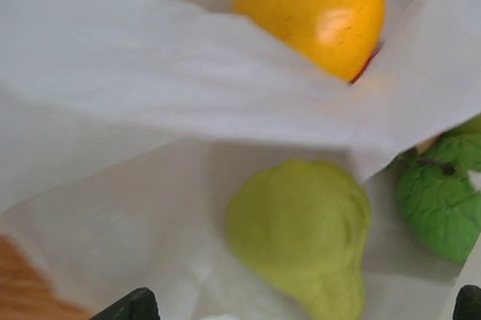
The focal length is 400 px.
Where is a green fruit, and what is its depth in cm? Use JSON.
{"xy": [299, 218], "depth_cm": 16.1}
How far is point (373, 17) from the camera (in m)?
0.187
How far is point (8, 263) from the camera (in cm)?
15.9
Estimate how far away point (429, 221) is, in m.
0.212
